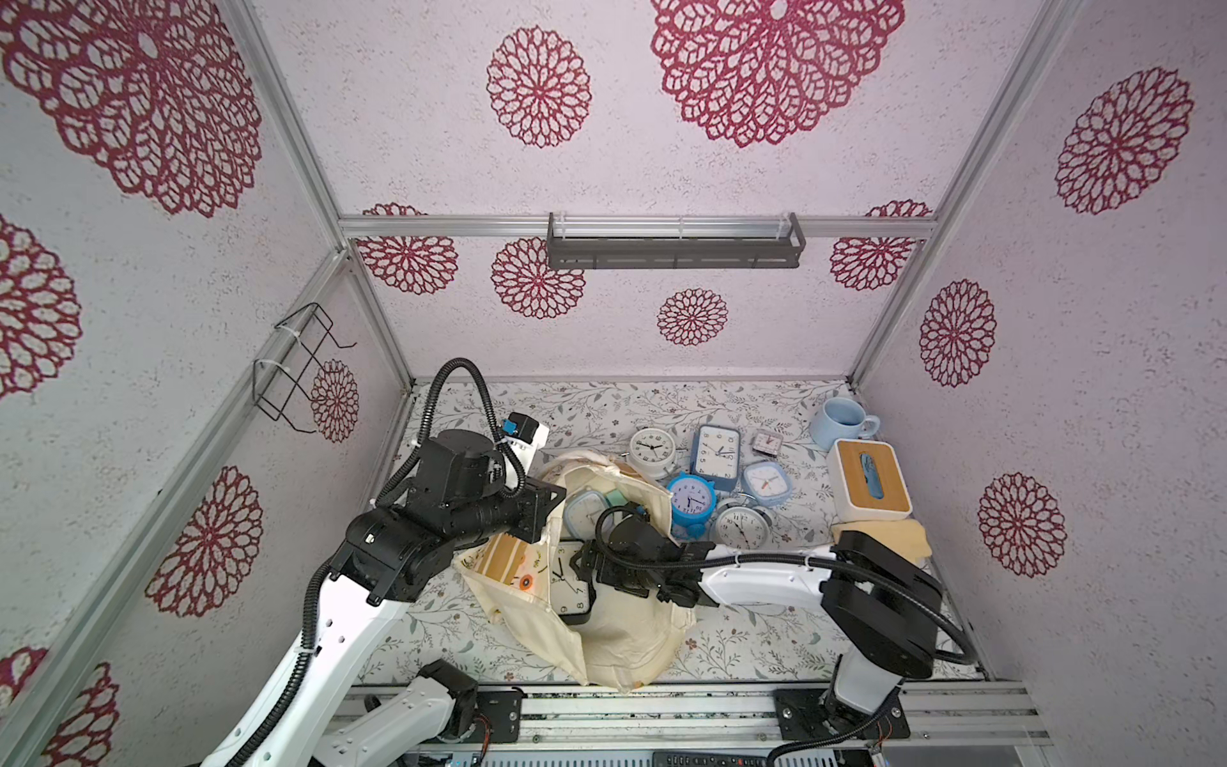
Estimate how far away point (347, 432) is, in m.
1.013
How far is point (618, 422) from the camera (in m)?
1.148
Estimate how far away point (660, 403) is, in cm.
119.0
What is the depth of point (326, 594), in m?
0.413
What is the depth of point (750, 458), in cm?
108.3
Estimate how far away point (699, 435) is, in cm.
107.4
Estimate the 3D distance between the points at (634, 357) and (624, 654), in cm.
72.0
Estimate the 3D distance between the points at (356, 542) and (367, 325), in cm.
81.9
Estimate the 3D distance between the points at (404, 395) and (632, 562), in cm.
87.8
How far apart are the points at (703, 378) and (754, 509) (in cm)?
43.9
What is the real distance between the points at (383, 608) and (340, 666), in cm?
5.9
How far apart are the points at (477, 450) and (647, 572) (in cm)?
32.2
